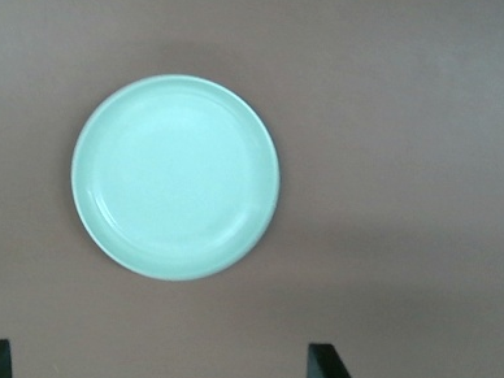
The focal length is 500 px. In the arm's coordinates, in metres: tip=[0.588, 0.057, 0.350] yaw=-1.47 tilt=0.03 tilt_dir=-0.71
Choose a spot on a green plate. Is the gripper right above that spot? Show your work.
Green plate: pixel (174, 177)
Spot straight below the gripper: (174, 198)
Offset right in the picture ≈ 0.000 m
Offset up in the picture ≈ 0.022 m
Picture right, in the arm's axes = (cos(yaw), sin(yaw)) = (cos(-1.47), sin(-1.47)) = (0.101, -0.995)
Picture up, in the arm's axes = (-sin(yaw), cos(yaw)) = (0.995, 0.101)
Move = offset right * picture right + offset up * picture up = 0.000 * (0.101, -0.995) + 0.022 * (0.995, 0.101) = (0.022, 0.002) m
New position = tip + move = (0.588, 0.057) + (0.022, 0.002) = (0.610, 0.059) m
Distance to move = sqrt(0.022^2 + 0.002^2) = 0.022 m
Lined up (within 0.02 m)? 0.022 >= 0.02, so no
